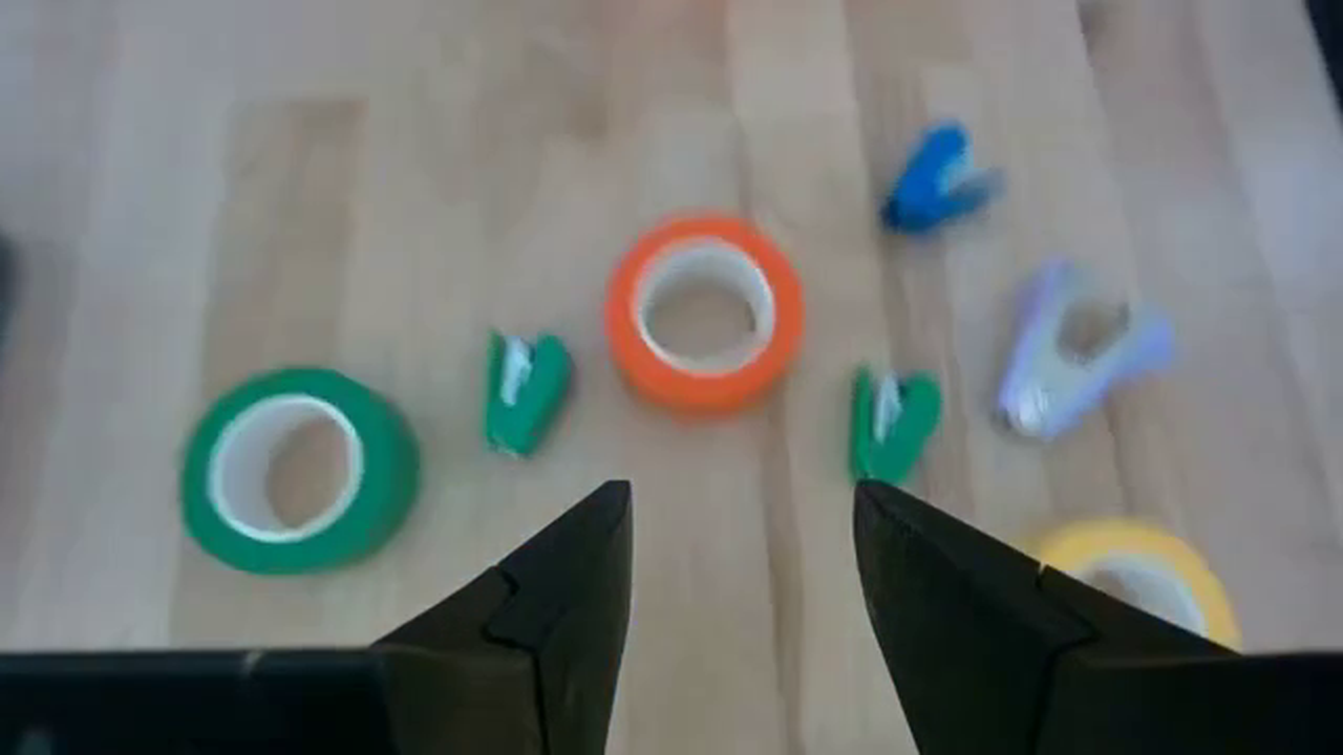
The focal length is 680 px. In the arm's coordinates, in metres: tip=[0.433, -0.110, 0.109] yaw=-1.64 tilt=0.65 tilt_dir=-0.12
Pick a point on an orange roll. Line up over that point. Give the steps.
Orange roll: at (706, 248)
Where the gripper would land: (696, 547)
Offset right in the image ≈ 0.002 m
Offset up in the image ≈ 0.090 m
Image right, in the arm's axes = (cos(yaw), sin(yaw)) = (cos(-1.64), sin(-1.64)) = (-0.069, -0.998)
Image up, in the arm's axes = (-sin(yaw), cos(yaw)) = (0.998, -0.069)
Move = offset right · image right + offset up · image up = 0.002 · (-0.069, -0.998) + 0.090 · (0.998, -0.069) = (0.090, -0.008) m
Target = tip + move = (0.433, -0.110) + (0.090, -0.008) = (0.523, -0.118) m
Distance to move = √(0.090² + (-0.008)²) = 0.090 m
Lined up before the move (within 0.02 m)? 0.090 ≥ 0.02, so no
